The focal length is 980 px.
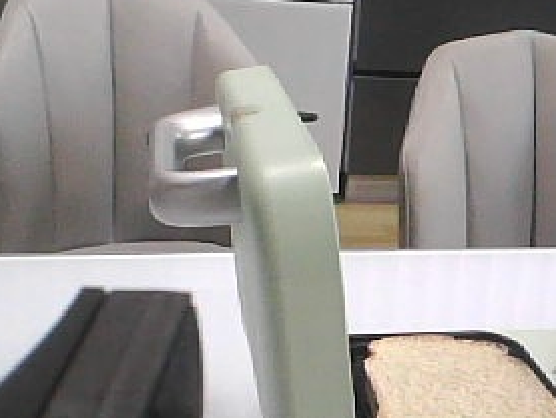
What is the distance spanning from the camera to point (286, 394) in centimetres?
38.7

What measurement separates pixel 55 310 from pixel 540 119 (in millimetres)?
899

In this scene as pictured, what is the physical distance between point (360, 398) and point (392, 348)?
5.4cm

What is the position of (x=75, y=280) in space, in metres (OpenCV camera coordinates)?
(-0.172, 0.060, 0.888)

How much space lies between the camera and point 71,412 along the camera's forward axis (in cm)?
9.2

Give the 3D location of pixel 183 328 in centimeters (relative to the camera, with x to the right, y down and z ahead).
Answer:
(-1.0, 1.3, 10.9)

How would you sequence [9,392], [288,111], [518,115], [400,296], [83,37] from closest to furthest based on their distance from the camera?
1. [9,392]
2. [288,111]
3. [400,296]
4. [518,115]
5. [83,37]

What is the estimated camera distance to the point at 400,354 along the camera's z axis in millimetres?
622

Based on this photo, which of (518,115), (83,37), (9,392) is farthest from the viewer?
(83,37)

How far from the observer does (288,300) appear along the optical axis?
1.218 ft

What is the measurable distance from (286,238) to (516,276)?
614 millimetres

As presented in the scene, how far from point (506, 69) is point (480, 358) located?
93.6 centimetres

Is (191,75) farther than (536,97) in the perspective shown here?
Yes

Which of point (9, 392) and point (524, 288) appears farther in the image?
point (524, 288)

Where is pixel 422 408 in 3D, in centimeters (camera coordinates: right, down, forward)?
(8.0, 11.0, 54.8)

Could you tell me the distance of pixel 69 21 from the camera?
1.734m

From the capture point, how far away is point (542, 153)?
148.3 centimetres

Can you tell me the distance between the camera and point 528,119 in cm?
148.1

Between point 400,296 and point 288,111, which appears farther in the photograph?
point 400,296

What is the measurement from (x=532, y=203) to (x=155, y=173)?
3.782ft

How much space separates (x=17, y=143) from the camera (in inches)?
64.68

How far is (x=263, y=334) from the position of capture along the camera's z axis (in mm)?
390

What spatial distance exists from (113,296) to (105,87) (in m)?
1.697
